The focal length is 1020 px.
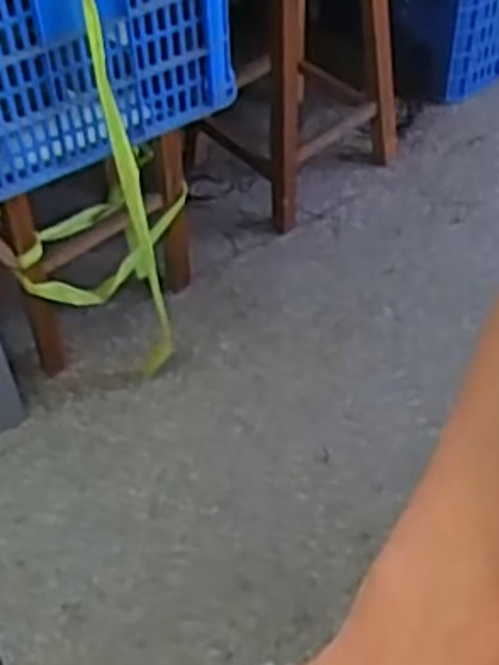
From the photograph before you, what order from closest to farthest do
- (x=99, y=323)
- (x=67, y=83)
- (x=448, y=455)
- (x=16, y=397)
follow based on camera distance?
(x=448, y=455) < (x=67, y=83) < (x=16, y=397) < (x=99, y=323)

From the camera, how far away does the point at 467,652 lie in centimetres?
33.6

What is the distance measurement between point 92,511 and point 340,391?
0.397 metres

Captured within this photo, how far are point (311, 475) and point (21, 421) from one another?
0.428 m

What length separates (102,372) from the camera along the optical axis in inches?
61.54

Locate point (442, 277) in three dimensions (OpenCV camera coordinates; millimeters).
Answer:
(305, -89, 1635)

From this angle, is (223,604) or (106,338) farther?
(106,338)

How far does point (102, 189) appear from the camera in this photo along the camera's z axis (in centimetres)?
167.0

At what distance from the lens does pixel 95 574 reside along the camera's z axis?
4.517 feet

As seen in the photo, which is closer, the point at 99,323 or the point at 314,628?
the point at 314,628

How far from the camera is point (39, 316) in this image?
1584mm

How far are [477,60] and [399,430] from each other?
2.536 feet

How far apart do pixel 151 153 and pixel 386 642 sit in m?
1.178

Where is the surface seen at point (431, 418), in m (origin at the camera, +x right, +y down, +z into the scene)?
(0.258, 0.120, 1.484)

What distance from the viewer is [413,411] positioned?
1.495 m

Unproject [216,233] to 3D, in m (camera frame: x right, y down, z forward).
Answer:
(-0.055, -0.167, 1.695)

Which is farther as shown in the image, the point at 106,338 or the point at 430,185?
the point at 430,185

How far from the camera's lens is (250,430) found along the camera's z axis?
149.7 cm

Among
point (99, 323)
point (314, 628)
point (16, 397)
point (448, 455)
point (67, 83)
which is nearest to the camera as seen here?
point (448, 455)

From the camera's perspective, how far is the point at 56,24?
3.478 ft

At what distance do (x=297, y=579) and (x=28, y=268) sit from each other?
0.552 meters

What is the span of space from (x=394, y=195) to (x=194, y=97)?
616mm

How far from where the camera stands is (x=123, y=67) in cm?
115.2
